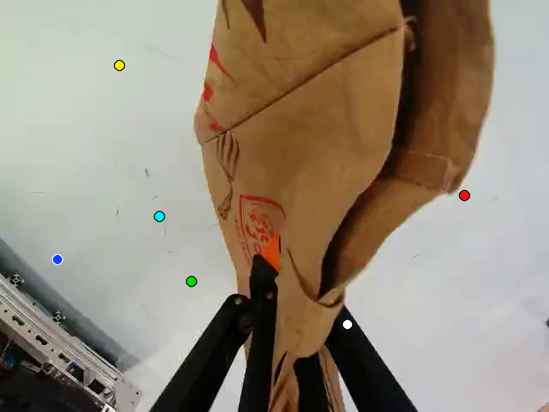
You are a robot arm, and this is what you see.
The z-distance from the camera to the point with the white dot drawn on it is 11 cm.
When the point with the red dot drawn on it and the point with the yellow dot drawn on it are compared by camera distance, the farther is the point with the red dot drawn on it.
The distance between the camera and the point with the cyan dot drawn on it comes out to 37 cm.
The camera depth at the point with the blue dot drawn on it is 38 cm.
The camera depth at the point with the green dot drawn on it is 42 cm.
